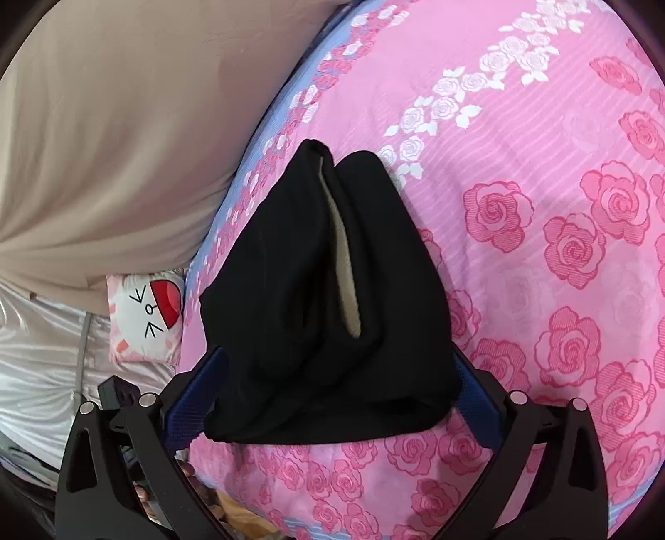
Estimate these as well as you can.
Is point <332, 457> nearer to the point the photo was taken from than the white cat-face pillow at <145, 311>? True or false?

True

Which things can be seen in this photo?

A folded black cloth, a pink rose-print bedspread, a beige cushion-like item, a white pillow with a cartoon face, and the gripper's two jaws are in view.

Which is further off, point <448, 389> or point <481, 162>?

Point <481, 162>

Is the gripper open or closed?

It is open.

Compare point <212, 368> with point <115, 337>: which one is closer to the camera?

Point <212, 368>

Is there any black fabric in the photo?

Yes, there is a piece of black fabric in view.

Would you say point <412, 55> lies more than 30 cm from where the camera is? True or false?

False

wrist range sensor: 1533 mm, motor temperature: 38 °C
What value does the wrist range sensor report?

1533 mm

